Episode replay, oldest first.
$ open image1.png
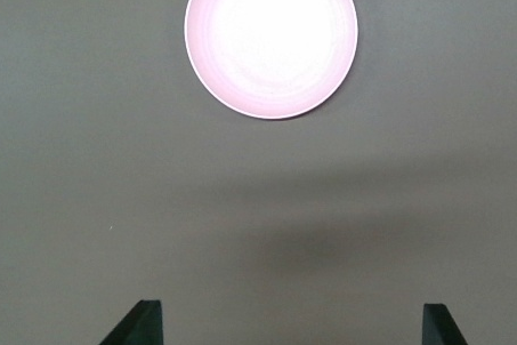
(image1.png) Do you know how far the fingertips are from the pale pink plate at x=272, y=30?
Distance from the claw tips to the pale pink plate at x=272, y=30 is estimated at 40.5 cm.
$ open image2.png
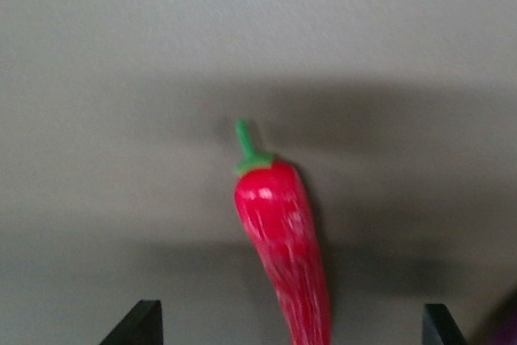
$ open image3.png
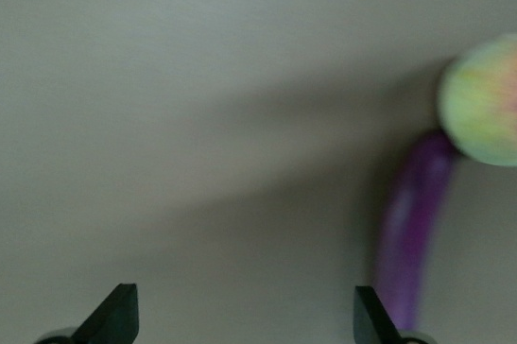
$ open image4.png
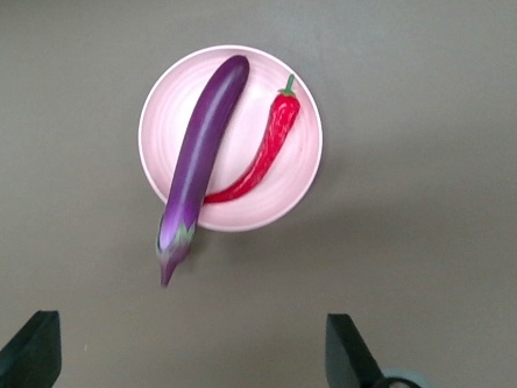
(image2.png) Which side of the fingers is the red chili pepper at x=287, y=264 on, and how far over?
For the fingers to line up with the red chili pepper at x=287, y=264, the hand should shift 0.5 cm to the left.
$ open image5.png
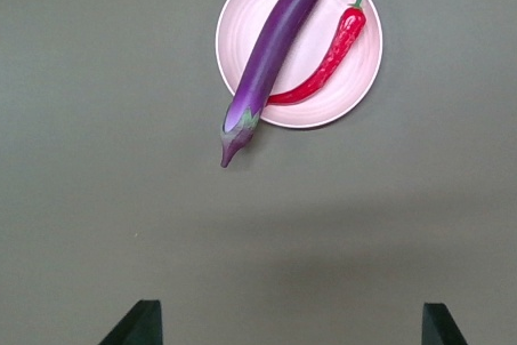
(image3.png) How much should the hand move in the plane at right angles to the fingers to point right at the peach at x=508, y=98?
To face the peach at x=508, y=98 head-on, the hand should translate 14.6 cm to the right and 9.0 cm up.
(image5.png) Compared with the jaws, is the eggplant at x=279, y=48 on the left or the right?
Horizontally, the eggplant at x=279, y=48 is offset from the gripper to the left.
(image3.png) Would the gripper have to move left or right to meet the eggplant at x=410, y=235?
To grasp the eggplant at x=410, y=235, the jaws have to slide right.
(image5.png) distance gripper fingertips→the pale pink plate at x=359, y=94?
Straight-line range from the fingertips to the pale pink plate at x=359, y=94: 38.7 cm.
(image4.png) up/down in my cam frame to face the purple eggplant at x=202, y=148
To line up on the purple eggplant at x=202, y=148, the camera view shows the gripper should go up.
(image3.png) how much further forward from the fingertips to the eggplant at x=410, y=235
The eggplant at x=410, y=235 lies ahead of the gripper tips, along the gripper axis, by 9.8 cm.
